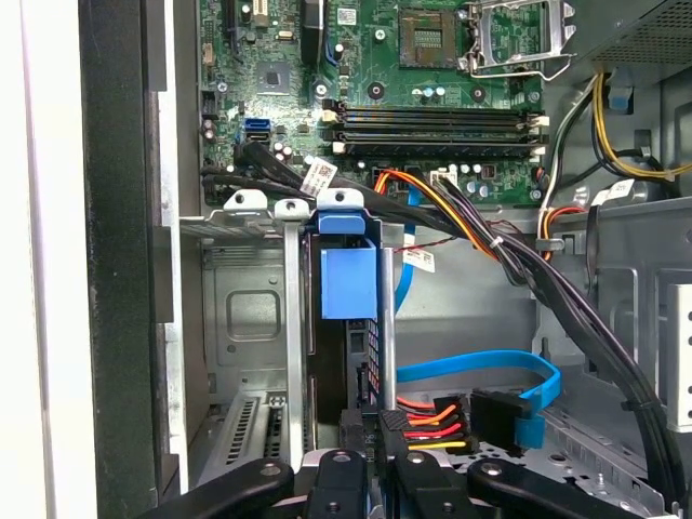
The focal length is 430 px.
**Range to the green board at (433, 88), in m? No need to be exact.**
0.31 metres.

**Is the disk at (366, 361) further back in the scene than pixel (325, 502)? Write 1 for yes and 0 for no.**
1

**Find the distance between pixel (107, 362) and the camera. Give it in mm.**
It's roughly 134 millimetres from the lens.

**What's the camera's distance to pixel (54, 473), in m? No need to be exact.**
Maybe 0.30 metres.

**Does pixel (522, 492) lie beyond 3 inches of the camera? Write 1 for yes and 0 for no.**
1

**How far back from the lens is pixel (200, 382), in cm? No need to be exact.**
The camera is 27 centimetres from pixel (200, 382).

